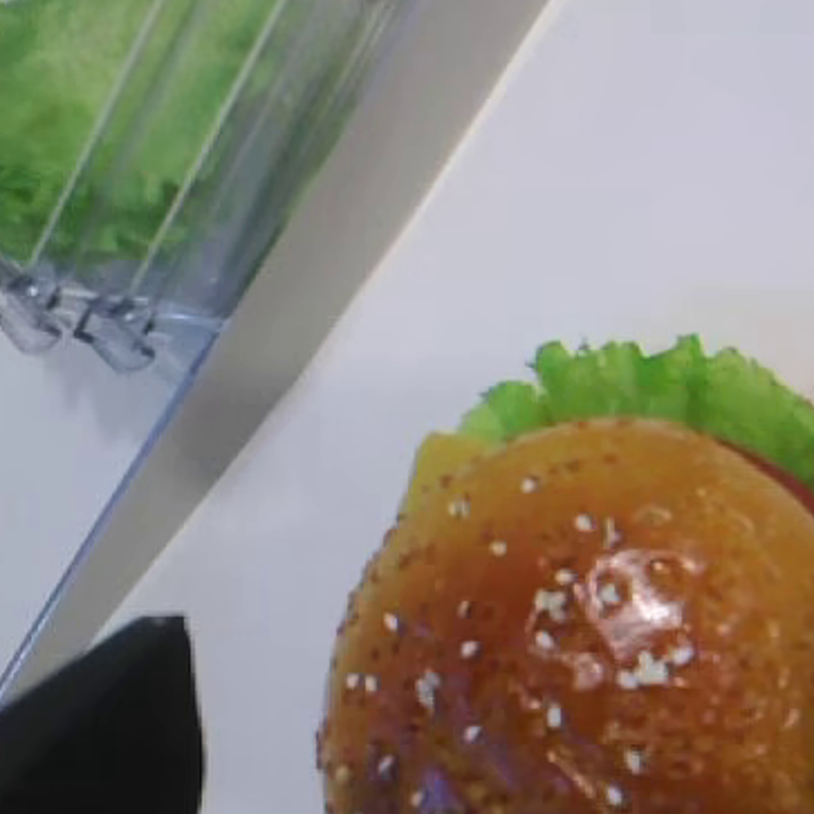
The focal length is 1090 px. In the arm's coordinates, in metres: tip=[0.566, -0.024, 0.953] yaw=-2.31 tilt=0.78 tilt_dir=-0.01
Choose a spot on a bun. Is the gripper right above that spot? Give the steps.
Bun: pixel (606, 754)
Where the gripper would land: (574, 727)
Gap right in the picture ≈ 0.003 m
Gap up in the picture ≈ -0.002 m
Picture right, in the arm's axes = (cos(yaw), sin(yaw)) = (cos(-2.31), sin(-2.31)) = (-0.674, -0.739)
Picture up, in the arm's axes = (-sin(yaw), cos(yaw)) = (0.739, -0.674)
Move = gap right × picture right + gap up × picture up = 0.003 × (-0.674, -0.739) + (-0.002) × (0.739, -0.674) = (-0.004, -0.001) m
Target = tip + move = (0.566, -0.024) + (-0.004, -0.001) = (0.562, -0.025) m
Distance to move = √((-0.004)² + (-0.001)²) = 0.004 m
Lined up (within 0.02 m)? 0.004 < 0.02, so yes
